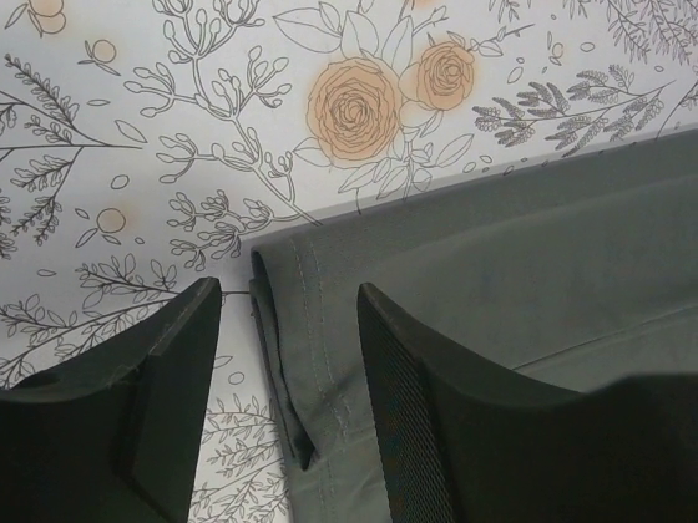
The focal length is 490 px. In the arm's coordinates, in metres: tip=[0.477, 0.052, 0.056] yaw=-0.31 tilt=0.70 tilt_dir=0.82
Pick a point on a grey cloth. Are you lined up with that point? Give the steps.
Grey cloth: pixel (557, 269)
Where the gripper would land if it went straight down: (263, 266)
Gap right in the image ≈ 0.157 m
Gap up in the image ≈ -0.023 m
Image right, in the arm's axes = (cos(yaw), sin(yaw)) = (cos(-0.31), sin(-0.31)) = (0.952, -0.305)
Image up, in the arm's axes = (-sin(yaw), cos(yaw)) = (0.305, 0.952)
Move = gap right · image right + gap up · image up = 0.157 · (0.952, -0.305) + (-0.023) · (0.305, 0.952) = (0.142, -0.070) m
New position = tip + move = (0.477, 0.052) + (0.142, -0.070) = (0.619, -0.018) m
Length of the move = √(0.142² + (-0.070)²) = 0.158 m
Lined up (within 0.02 m)? 0.158 ≥ 0.02, so no
